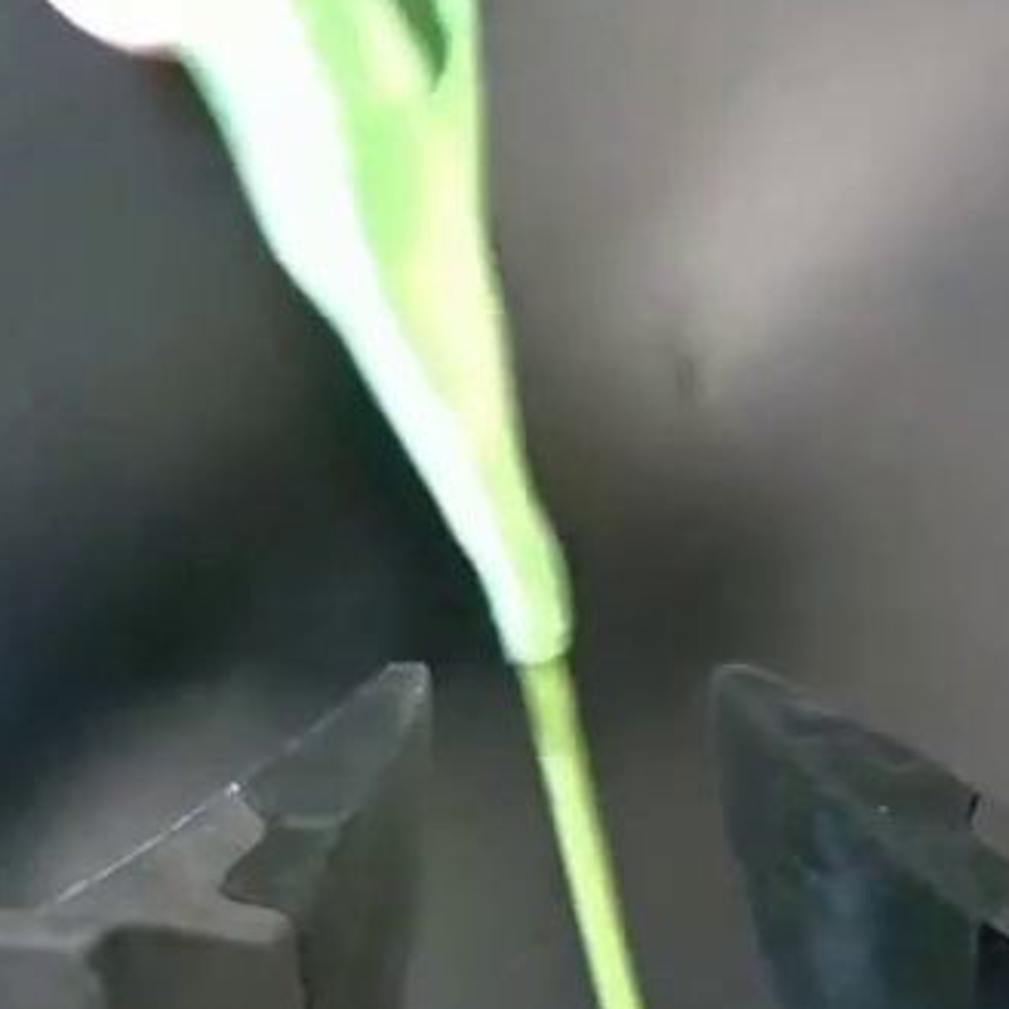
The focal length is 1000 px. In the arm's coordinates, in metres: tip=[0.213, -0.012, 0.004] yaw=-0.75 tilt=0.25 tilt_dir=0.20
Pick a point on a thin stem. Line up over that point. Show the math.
Thin stem: pixel (576, 862)
Where the gripper would land: (547, 664)
Error right in the image ≈ 0.004 m
Error up in the image ≈ -0.028 m
Image right, in the arm's axes = (cos(yaw), sin(yaw)) = (cos(-0.75), sin(-0.75)) = (0.732, -0.682)
Image up, in the arm's axes = (-sin(yaw), cos(yaw)) = (0.682, 0.732)
Move = error right × image right + error up × image up = 0.004 × (0.732, -0.682) + (-0.028) × (0.682, 0.732) = (-0.016, -0.023) m
Goal = tip + move = (0.213, -0.012) + (-0.016, -0.023) = (0.197, -0.035) m
Length of the move = √((-0.016)² + (-0.023)²) = 0.028 m
Already lined up (within 0.02 m)? 0.028 ≥ 0.02, so no
